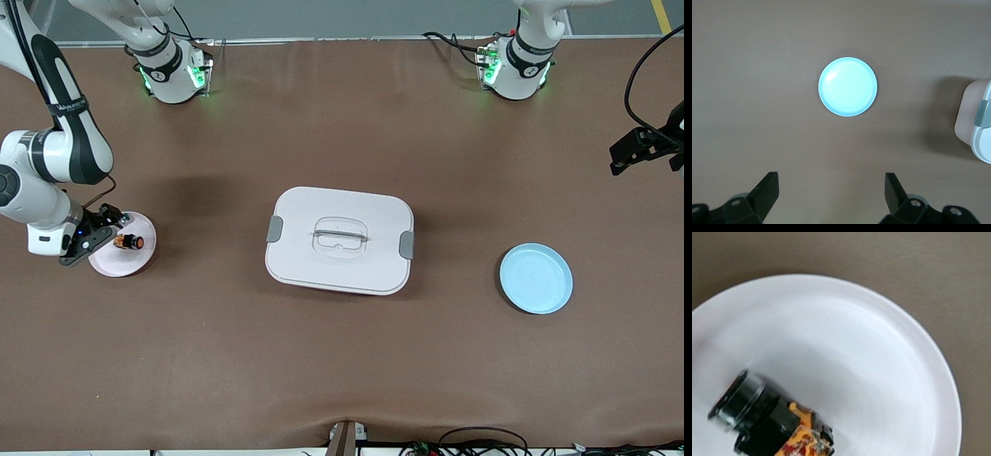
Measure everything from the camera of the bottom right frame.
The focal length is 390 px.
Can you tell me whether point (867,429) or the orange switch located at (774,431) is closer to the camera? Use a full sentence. In the comparison between point (867,429) and the orange switch located at (774,431), the closer to the camera is the orange switch located at (774,431).
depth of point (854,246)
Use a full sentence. From the viewpoint of this photo, point (854,246) is 0.221 m away.
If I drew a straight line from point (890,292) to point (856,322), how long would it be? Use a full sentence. Point (890,292) and point (856,322) sit about 0.026 m from each other.
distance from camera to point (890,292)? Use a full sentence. Point (890,292) appears at a camera distance of 0.227 m.
